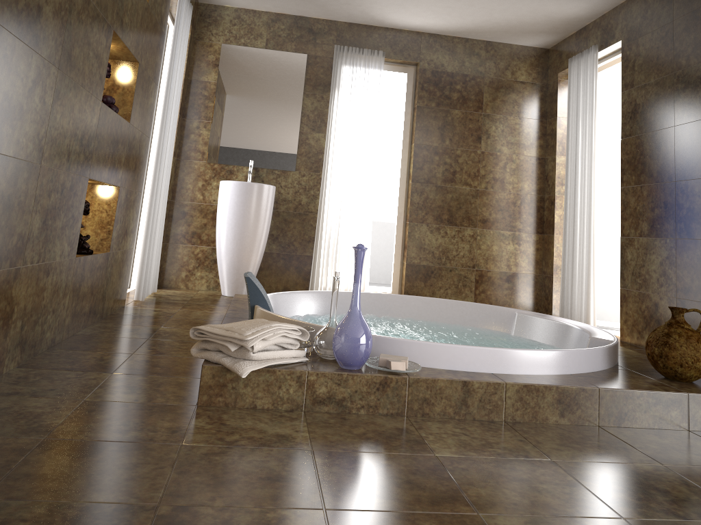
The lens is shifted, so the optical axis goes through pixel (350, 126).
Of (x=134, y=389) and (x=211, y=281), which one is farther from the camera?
(x=211, y=281)

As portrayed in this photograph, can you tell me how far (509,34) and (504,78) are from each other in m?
0.43

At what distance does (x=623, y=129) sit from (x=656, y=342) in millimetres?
2382

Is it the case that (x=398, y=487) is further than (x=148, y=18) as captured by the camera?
No

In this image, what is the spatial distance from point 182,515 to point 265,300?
1.57 m

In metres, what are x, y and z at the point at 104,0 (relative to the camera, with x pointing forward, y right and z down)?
(2.63, -1.09, -0.56)

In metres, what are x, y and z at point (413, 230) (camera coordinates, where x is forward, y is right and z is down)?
(5.26, 0.56, 0.92)

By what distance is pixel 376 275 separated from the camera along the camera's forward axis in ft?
25.3

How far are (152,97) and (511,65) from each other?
3.38 metres

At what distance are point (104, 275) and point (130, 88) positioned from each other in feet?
3.40

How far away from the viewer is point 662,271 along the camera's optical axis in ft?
12.4

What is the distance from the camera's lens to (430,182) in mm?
5354

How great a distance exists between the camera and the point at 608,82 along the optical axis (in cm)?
536

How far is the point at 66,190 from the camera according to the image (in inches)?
94.9

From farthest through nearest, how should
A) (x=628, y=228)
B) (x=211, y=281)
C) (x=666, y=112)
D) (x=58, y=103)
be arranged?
1. (x=211, y=281)
2. (x=628, y=228)
3. (x=666, y=112)
4. (x=58, y=103)

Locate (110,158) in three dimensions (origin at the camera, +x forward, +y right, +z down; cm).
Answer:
(302, -122, 16)

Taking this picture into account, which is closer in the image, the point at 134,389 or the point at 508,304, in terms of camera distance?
the point at 134,389

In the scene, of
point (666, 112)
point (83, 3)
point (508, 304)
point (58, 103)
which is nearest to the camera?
point (58, 103)

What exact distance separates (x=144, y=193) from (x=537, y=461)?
12.6 feet

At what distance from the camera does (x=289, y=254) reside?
16.7 feet

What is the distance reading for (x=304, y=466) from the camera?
144 centimetres

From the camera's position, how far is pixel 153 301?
13.3 feet

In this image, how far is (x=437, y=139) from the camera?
5.43m
